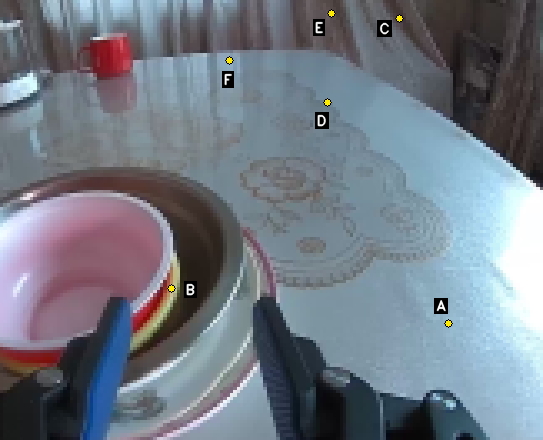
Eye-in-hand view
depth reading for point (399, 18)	67.0 inches
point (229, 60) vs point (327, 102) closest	Point (327, 102)
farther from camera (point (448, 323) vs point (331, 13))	Point (331, 13)
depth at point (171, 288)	6.5 inches
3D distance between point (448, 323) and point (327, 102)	16.6 inches
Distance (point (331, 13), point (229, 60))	44.4 inches
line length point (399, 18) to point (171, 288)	80.1 inches
